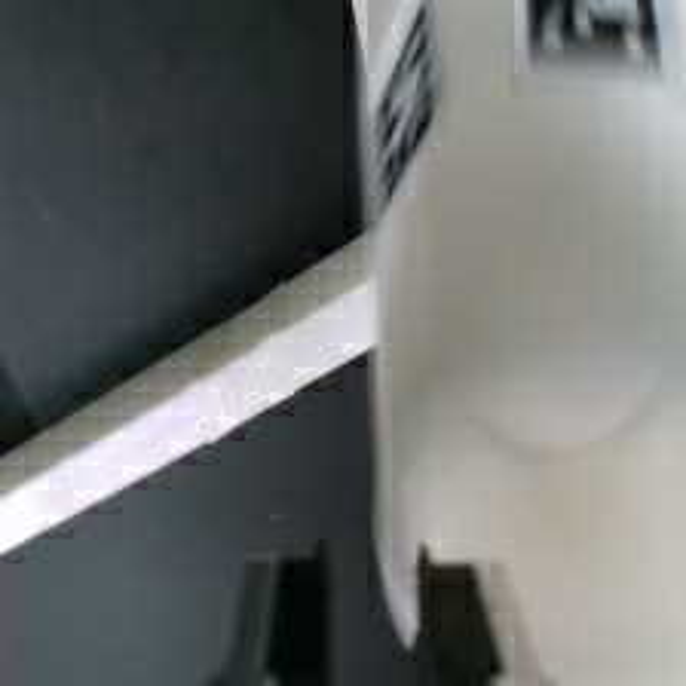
Which of the two, the point at (283, 93) or the point at (145, 604), is further from the camera?
Options: the point at (145, 604) | the point at (283, 93)
Answer: the point at (145, 604)
Which of the two, the point at (267, 154) or the point at (145, 497), is further from the camera?
Options: the point at (267, 154) | the point at (145, 497)
Answer: the point at (145, 497)
Which of the two, the point at (7, 586) or the point at (185, 323), is further from the camera?
Options: the point at (7, 586) | the point at (185, 323)
Answer: the point at (7, 586)
How much is the distance from the point at (185, 323) to the point at (145, 497)?
Options: 3.3 in | 1.7 in
Answer: 3.3 in
what's the real distance the point at (7, 586) to the point at (145, 604)
Options: 3.8 in | 8.3 in
Answer: 3.8 in
